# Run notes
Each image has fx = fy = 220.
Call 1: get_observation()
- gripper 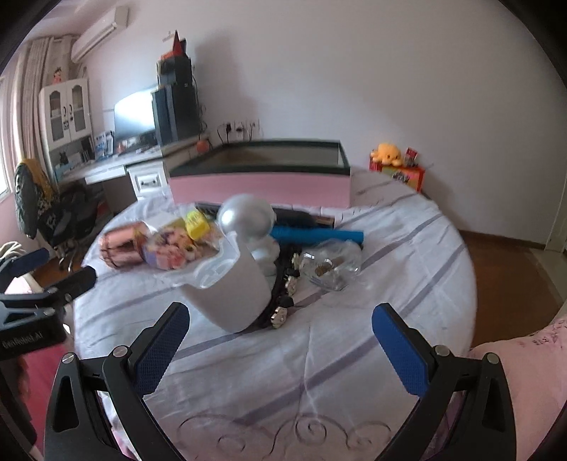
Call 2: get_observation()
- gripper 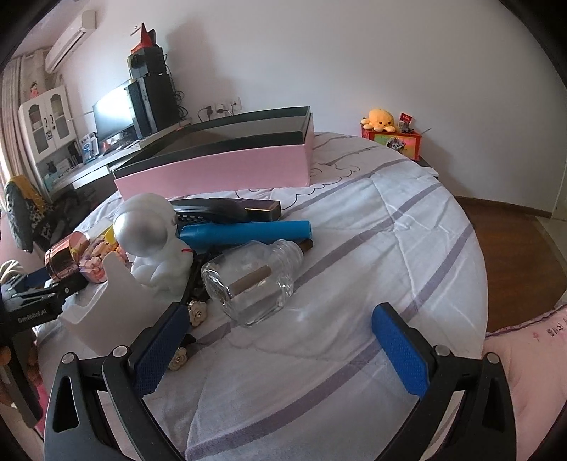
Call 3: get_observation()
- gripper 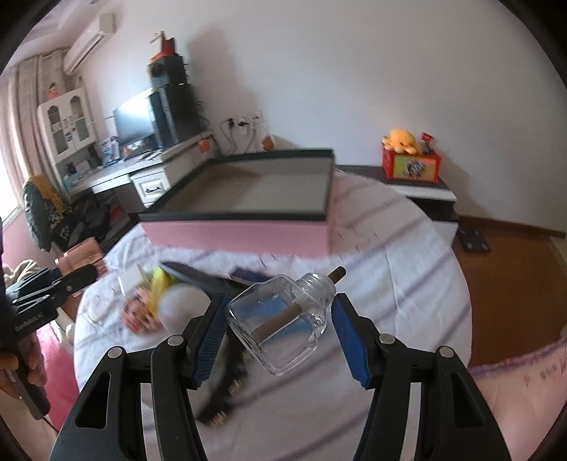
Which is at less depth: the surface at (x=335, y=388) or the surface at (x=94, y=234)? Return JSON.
{"estimate": "surface at (x=335, y=388)"}
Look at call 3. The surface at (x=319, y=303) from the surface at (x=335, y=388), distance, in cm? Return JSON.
{"estimate_cm": 8.0}
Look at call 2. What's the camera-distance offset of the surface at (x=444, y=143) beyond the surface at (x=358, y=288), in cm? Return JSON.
{"estimate_cm": 90.9}
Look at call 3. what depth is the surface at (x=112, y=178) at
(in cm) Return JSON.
{"estimate_cm": 103.6}
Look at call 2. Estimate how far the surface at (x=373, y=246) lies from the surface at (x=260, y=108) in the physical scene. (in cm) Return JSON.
{"estimate_cm": 128.8}
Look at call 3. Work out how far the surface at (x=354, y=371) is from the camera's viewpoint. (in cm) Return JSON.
{"estimate_cm": 7.3}
